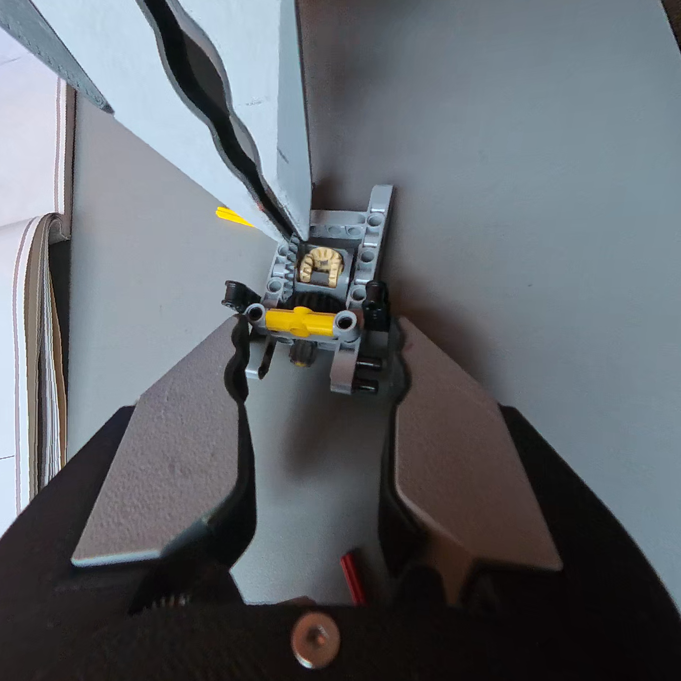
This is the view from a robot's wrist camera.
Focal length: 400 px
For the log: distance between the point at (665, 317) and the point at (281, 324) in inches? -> roughly 5.0 inches
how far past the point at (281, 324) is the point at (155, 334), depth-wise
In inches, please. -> roughly 1.6 inches
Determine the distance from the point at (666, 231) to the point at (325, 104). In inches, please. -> roughly 5.8 inches
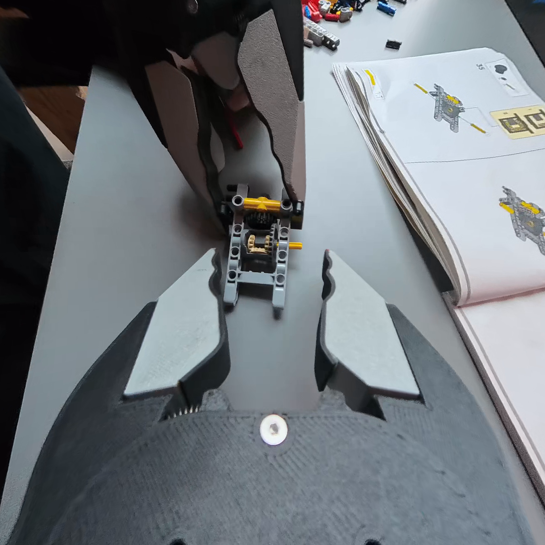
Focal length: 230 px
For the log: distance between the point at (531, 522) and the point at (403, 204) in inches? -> roughly 8.0 inches
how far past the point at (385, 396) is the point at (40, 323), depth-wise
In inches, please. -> roughly 3.4 inches
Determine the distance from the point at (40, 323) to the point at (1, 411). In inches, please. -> roughly 2.0 inches
